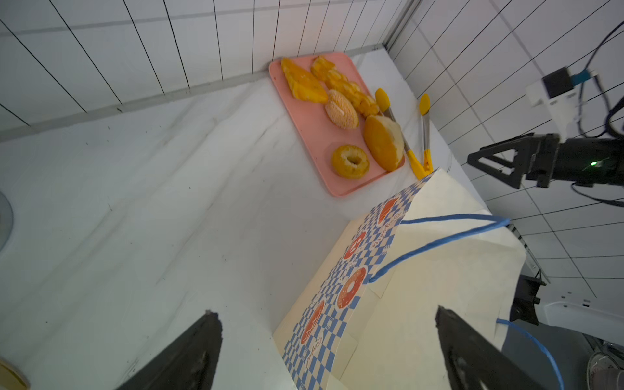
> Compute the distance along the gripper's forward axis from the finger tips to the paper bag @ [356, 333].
It's 226mm.
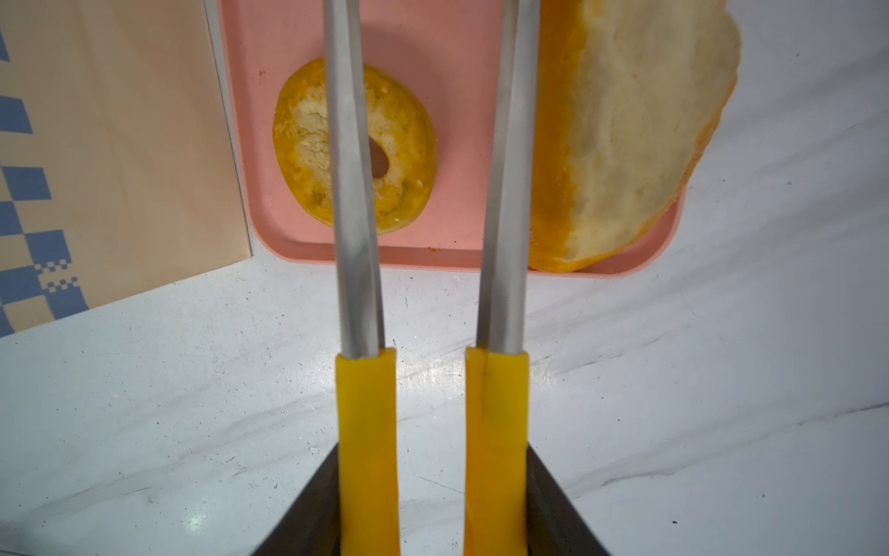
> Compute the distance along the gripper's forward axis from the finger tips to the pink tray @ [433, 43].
It's 154mm.
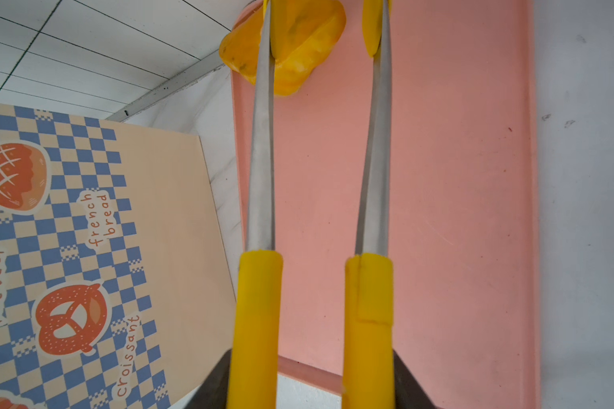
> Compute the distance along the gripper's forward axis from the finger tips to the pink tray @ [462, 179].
It's 128mm.
